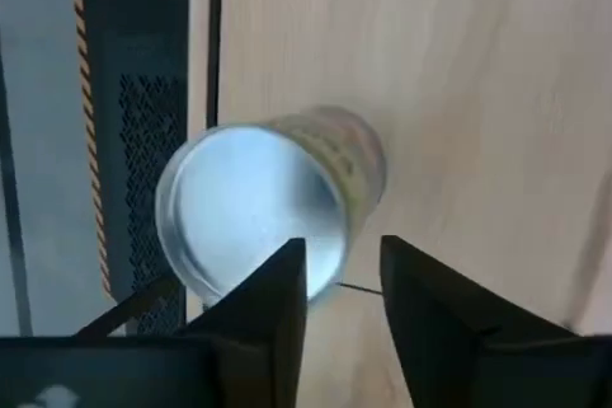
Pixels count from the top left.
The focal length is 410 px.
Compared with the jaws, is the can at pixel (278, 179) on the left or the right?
left

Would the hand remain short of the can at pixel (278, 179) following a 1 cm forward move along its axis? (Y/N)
Y

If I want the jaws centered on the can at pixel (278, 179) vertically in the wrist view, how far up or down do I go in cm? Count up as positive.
+1.3

